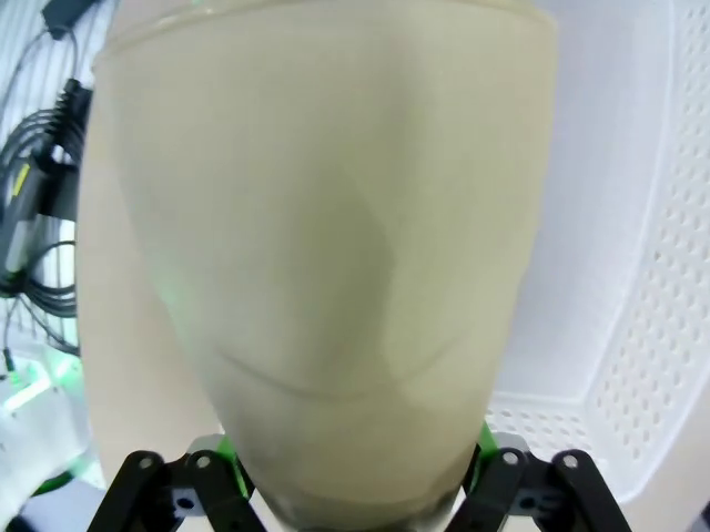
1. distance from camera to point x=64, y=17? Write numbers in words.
two hundred eighty-five millimetres
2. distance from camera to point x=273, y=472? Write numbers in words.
ninety-three millimetres
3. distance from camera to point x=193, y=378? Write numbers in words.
two hundred thirty-one millimetres
